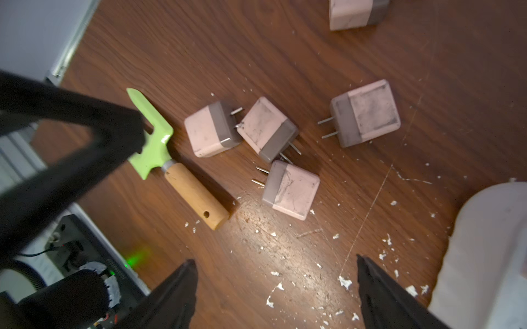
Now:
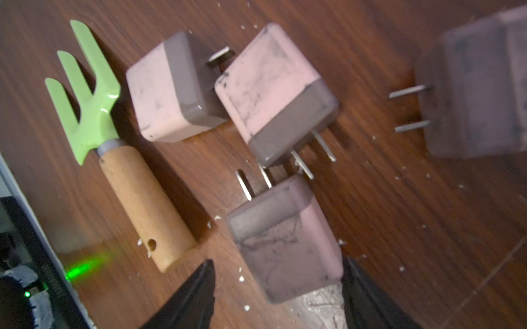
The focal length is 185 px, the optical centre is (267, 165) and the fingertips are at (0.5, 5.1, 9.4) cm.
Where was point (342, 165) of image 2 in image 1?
[304, 157]
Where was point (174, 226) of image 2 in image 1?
[216, 204]
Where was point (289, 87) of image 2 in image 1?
[274, 124]
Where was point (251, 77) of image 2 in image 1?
[255, 122]
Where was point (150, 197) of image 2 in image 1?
[200, 189]
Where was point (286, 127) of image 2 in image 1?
[275, 142]
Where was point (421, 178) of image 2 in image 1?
[340, 158]
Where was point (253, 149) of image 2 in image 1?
[262, 155]
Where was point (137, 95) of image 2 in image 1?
[192, 133]
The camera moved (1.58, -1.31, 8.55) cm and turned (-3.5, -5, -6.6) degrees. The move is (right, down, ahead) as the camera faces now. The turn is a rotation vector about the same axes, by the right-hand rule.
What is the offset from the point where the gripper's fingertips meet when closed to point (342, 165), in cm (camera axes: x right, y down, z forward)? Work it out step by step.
Match in image 1: (304, 157)
Lens distortion: small
Corrected for the turn = (304, 157) rotated by (3.5, 5, 6.6) degrees = (323, 151)
Parallax in x = 323 - 342 = -19 px
Pixels from centre = 323 - 267 = 56 px
Depth = (focal length · move right - pixels from centre · move ahead) / parallax = (185 · 1.58 - 56 · 8.55) / (-19) = (292.3 - 478.8) / (-19) = -186.5 / (-19) = 9.8 cm
Right of the camera = (x - centre x) · depth / focal length = (342 - 267) · 9.8 / 185 = 4.0 cm
Down from the camera = (y - centre y) · depth / focal length = (165 - 165) · 9.8 / 185 = 0.0 cm
From the fingertips = (right, down, depth) - fingertips = (4.0, 0.0, 9.8) - (0.5, 5.1, 9.4) = (3.5, -5.1, 0.4) cm
If I closed now, would that point be between the fingertips? no
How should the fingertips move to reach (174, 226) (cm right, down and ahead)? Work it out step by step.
Match in image 1: (216, 204)
Lens distortion: small
Corrected for the turn = (216, 204) rotated by (3.5, 5, 6.6) degrees = (230, 187)
Parallax in x = 230 - 174 = 56 px
Pixels from centre = 230 - 267 = -37 px
Depth = (focal length · move right - pixels from centre · move ahead) / parallax = (185 · 1.58 - (-37) · 8.55) / 56 = (292.3 - (-316.35)) / 56 = 608.65 / 56 = 10.9 cm
Right of the camera ≈ -5.5 cm
Down from the camera ≈ 3.3 cm
From the fingertips = (right, down, depth) - fingertips = (-5.5, 3.3, 10.9) - (0.5, 5.1, 9.4) = (-6.0, -1.8, 1.5) cm
If I closed now, would that point be between the fingertips? no
